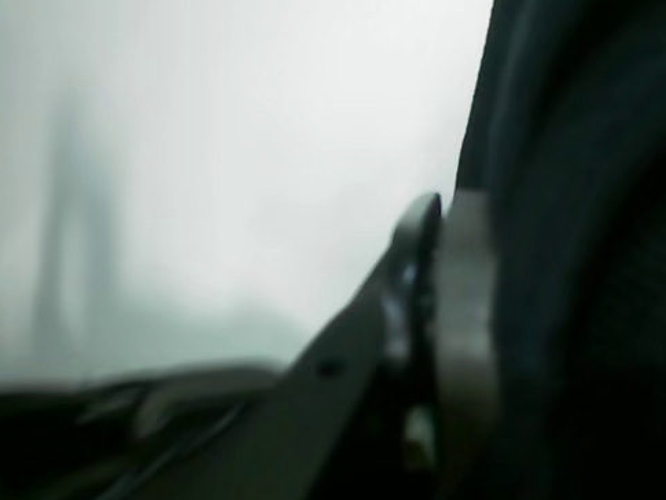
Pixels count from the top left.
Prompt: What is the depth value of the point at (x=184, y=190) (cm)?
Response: About 31.8 centimetres.

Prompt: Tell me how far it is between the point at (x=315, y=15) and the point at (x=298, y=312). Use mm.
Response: About 104 millimetres.

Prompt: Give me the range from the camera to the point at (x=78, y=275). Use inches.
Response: About 14.1 inches.

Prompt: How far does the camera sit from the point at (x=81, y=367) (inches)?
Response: About 13.7 inches.

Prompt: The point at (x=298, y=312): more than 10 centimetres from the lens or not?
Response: Yes.

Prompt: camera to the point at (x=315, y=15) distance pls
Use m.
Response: About 0.280 metres.

